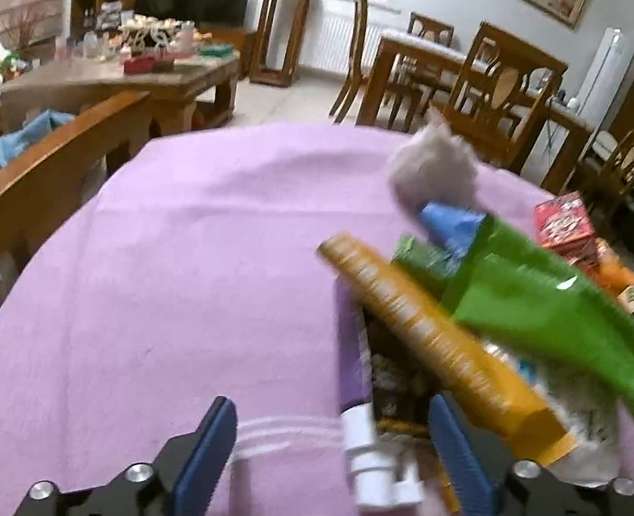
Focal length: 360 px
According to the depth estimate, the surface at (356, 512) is 10 cm from the camera.
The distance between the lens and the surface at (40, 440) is 9 cm.
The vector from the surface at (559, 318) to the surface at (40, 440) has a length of 23 cm.
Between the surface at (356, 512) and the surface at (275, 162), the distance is 25 cm.
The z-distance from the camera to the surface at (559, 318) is 14 cm.
